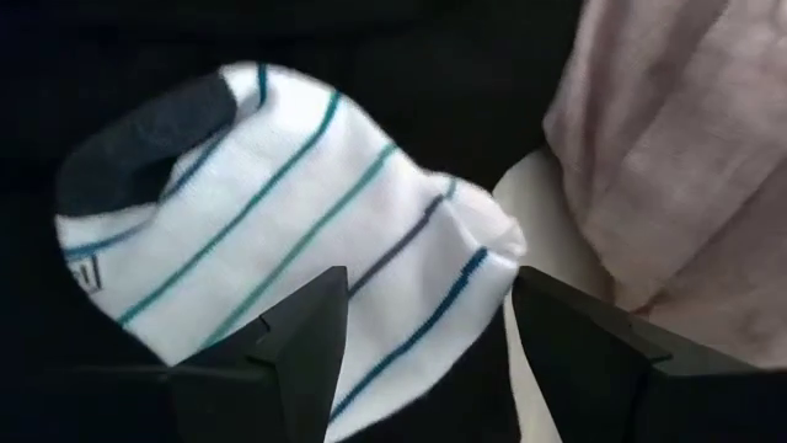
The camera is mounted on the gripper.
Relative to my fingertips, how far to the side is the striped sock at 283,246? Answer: About 3.9 cm left, I think.
